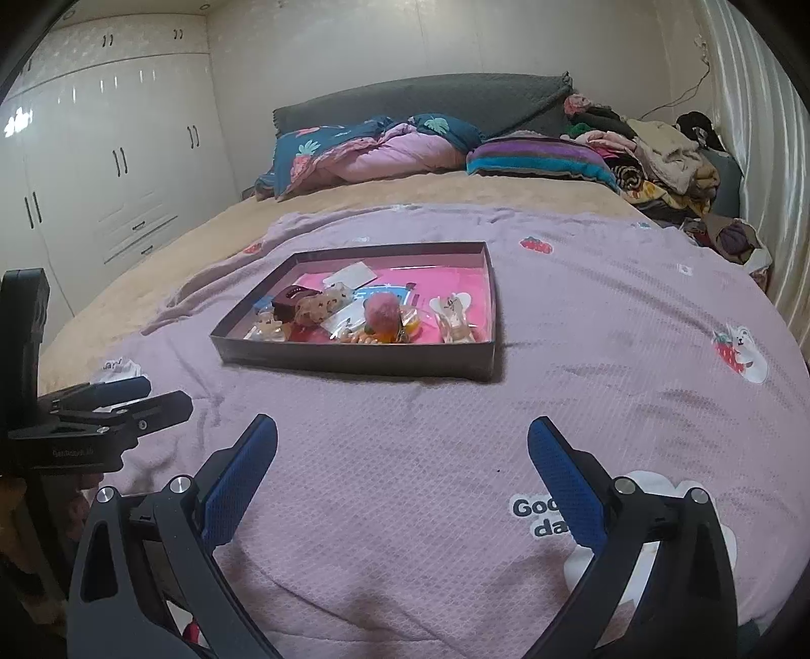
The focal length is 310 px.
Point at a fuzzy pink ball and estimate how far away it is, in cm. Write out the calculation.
Location: (383, 305)
Edge pixels: (380, 292), (383, 334)
Span in pixels = sqrt((383 - 380)^2 + (334 - 292)^2) = 42 px
Actual span ≈ 3.9 cm
Distance = focal length * actual span / span in pixels = 310 * 3.9 / 42 = 28.8 cm
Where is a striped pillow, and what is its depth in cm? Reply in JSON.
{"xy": [524, 152], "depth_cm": 99.5}
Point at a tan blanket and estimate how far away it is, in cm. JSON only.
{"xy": [437, 188], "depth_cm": 93.4}
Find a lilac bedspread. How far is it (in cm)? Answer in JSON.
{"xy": [383, 536], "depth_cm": 16.0}
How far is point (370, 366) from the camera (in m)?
0.270
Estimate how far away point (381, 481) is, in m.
0.193
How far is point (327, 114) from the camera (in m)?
1.810
